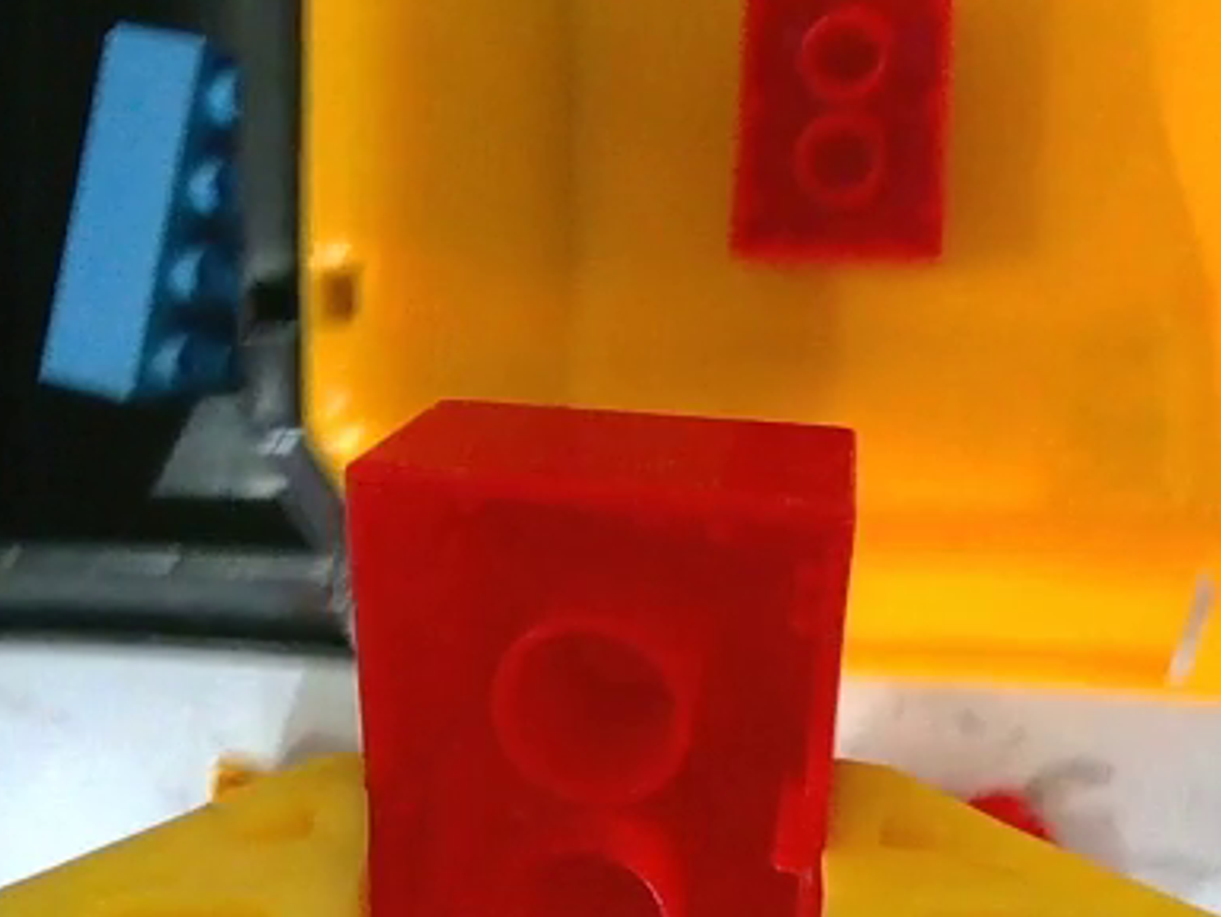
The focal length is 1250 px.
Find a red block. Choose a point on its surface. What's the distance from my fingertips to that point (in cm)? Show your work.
Where the fingertips would meet: at (594, 838), depth ≈ 9.3 cm
Red block: at (604, 598), depth ≈ 7.6 cm
Forward = object depth − fingertip depth = 7.6 − 9.3 = -1.7 cm
Right of the fingertips ≈ 0.0 cm
Down from the fingertips ≈ -2.1 cm
Total distance = √(forward² + right² + down²) = √((-1.7)² + 0.0² + (-2.1)²) = 2.7 cm
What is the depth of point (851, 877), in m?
0.072
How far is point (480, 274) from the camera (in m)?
0.185
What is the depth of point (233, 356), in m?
0.236
